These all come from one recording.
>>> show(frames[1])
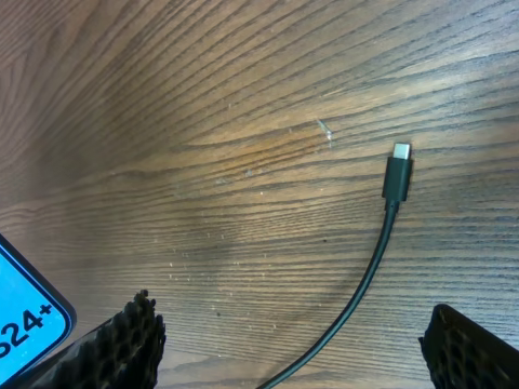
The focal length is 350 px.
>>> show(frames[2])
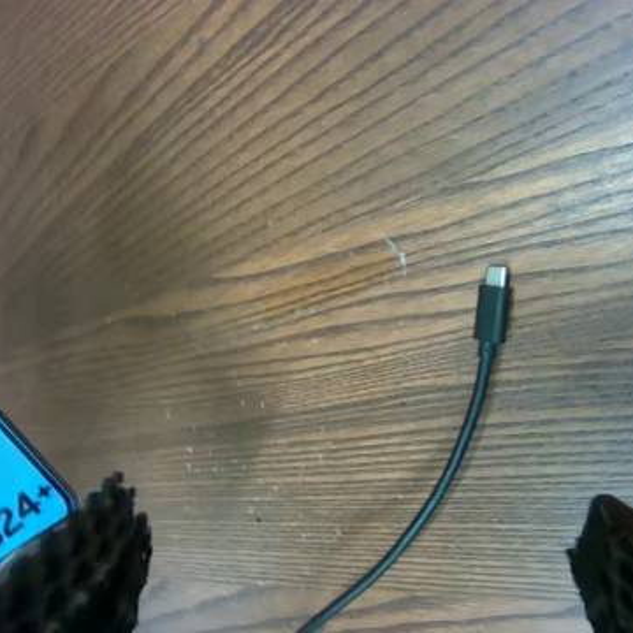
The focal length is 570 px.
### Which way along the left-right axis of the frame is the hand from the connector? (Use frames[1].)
Left

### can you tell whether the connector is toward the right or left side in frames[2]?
Right

